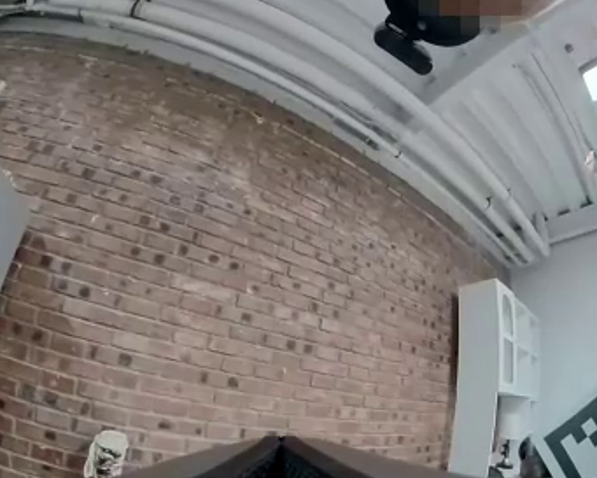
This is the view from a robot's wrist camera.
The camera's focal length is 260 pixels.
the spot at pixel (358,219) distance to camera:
54 in.
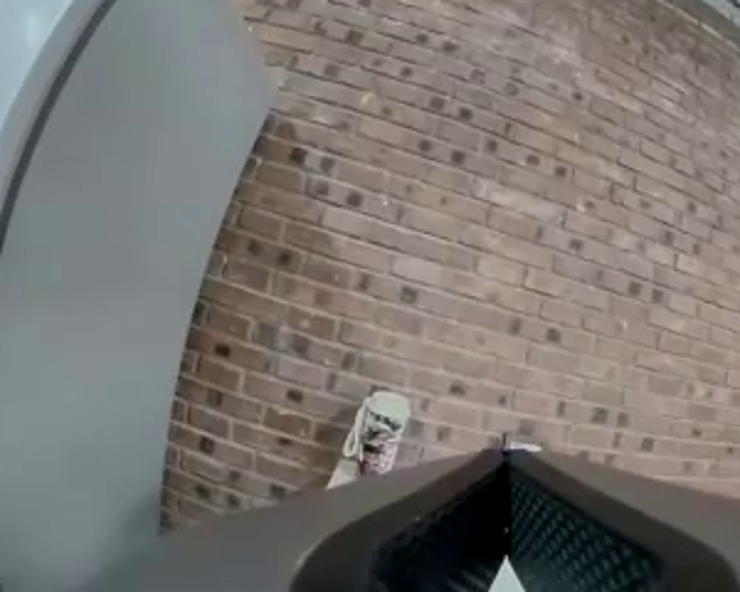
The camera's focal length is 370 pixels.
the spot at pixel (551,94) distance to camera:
32 in.
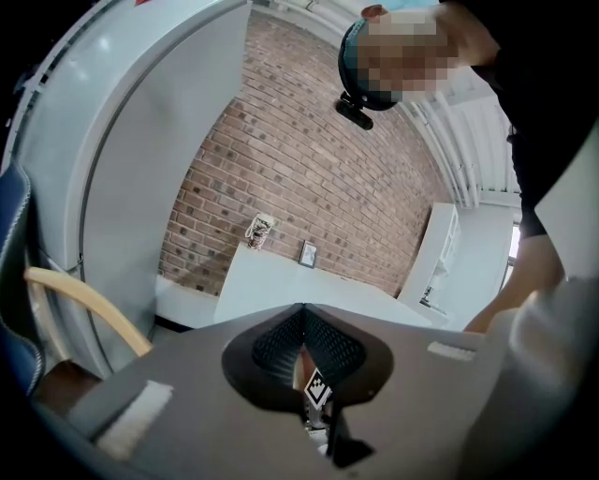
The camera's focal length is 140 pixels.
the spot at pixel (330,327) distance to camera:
3 in.
